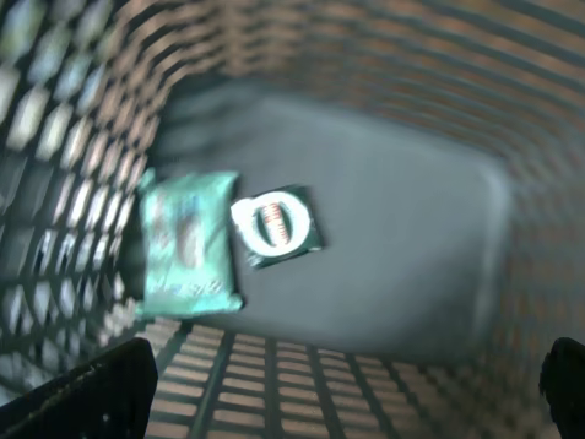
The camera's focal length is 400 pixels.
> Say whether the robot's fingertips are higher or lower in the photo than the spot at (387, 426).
higher
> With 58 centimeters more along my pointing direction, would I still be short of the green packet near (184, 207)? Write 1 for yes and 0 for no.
0
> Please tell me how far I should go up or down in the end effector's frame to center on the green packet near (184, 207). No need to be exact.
6 centimeters down
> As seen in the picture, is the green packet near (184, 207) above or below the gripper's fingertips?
above
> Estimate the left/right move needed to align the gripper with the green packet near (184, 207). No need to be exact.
14 centimeters to the left
